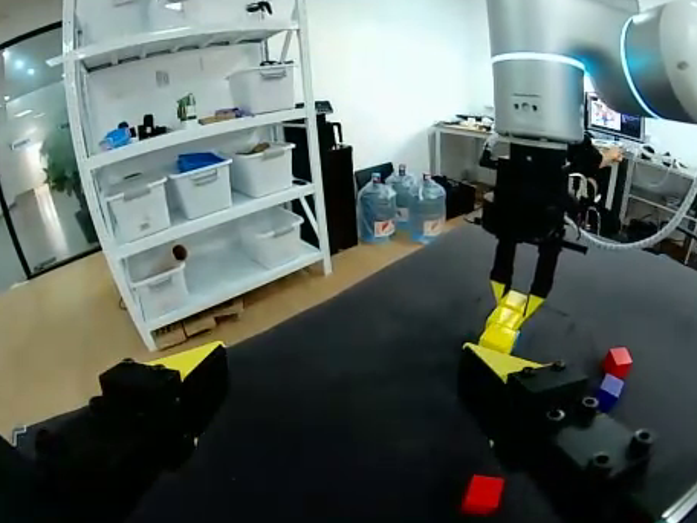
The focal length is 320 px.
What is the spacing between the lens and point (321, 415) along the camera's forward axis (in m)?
0.329

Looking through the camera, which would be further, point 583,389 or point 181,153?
point 181,153

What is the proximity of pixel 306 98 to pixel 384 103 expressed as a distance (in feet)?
3.324

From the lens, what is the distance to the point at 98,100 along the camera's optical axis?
3.655 ft

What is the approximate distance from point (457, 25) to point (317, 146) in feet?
7.340

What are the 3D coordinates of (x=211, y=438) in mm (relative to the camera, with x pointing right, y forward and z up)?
(-148, 294, -199)

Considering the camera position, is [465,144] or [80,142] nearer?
[80,142]

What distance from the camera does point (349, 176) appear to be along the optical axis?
194.6 cm

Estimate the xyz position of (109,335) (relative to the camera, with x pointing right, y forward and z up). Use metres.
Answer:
(-1.300, 1.380, -0.445)

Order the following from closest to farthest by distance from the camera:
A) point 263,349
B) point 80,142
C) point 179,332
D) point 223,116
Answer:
point 263,349
point 80,142
point 223,116
point 179,332

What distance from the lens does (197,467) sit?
0.851 feet

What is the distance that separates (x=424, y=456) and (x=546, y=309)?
1.030 ft

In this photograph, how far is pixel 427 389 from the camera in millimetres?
352

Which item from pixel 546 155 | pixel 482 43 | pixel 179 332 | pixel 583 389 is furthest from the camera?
pixel 482 43

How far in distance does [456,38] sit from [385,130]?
4.458 ft

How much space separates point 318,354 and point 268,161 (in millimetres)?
1243

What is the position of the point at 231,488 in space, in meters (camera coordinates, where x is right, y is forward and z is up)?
(-0.111, 0.243, -0.226)

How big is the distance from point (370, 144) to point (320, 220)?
87.4 centimetres

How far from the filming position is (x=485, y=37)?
96.48 inches

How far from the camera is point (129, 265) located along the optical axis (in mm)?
1304

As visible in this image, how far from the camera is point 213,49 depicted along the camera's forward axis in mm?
1395

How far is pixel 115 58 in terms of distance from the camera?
100.2 cm

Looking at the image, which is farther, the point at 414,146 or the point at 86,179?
the point at 414,146
